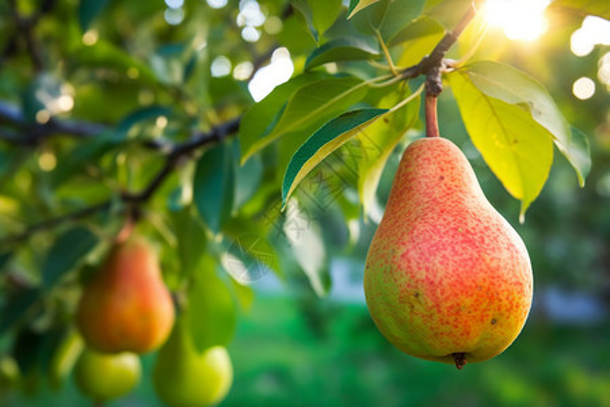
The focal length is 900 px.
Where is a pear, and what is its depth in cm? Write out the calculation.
Pixel: (446, 262)
Edges: (422, 140), (462, 365)
Size in the image = sqrt((462 - 422)^2 + (365 - 140)^2) = 229 px
Physical size: about 9.2 cm
Depth = focal length * physical size / size in the image = 900 * 9.2 / 229 = 36.2 cm
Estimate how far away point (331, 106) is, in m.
0.425
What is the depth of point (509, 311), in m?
0.360
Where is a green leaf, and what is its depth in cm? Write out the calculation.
Pixel: (506, 140)
Edges: (456, 72), (541, 189)
Size in the image = sqrt((541 - 456)^2 + (189 - 72)^2) = 145 px
Physical size: about 6.8 cm
Depth = focal length * physical size / size in the image = 900 * 6.8 / 145 = 42.2 cm
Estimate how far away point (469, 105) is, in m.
0.424
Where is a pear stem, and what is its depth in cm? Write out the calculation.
Pixel: (431, 117)
Edges: (427, 92), (433, 136)
Size in the image = sqrt((433 - 427)^2 + (136 - 92)^2) = 44 px
Physical size: about 2.0 cm
Depth = focal length * physical size / size in the image = 900 * 2.0 / 44 = 40.9 cm
